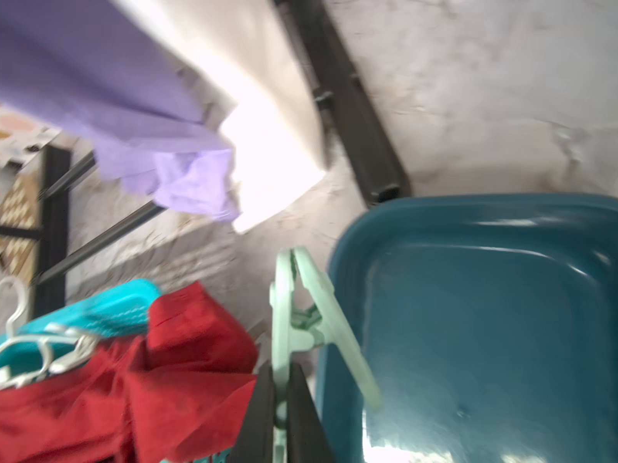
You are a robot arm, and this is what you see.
<question>Can you tell me which is farther away, the spot at [259, 224] or the spot at [438, 285]?</question>
<answer>the spot at [259, 224]</answer>
<question>Can you tell me which is farther away, the spot at [533, 383] or the spot at [523, 60]?</question>
<answer>the spot at [523, 60]</answer>
<question>Guess how far the spot at [43, 413] is from the lens. Measure in mm.</question>
<answer>221 millimeters</answer>
<question>What's the depth of the spot at [370, 257] in this frame, in mm?</question>
<answer>210 millimeters</answer>
<question>Depth estimate for the spot at [442, 336], please. Measure in mm.</question>
<answer>199 millimeters</answer>
<question>So how far is the spot at [523, 60] from the spot at [370, 257], in mm?</question>
<answer>181 millimeters</answer>
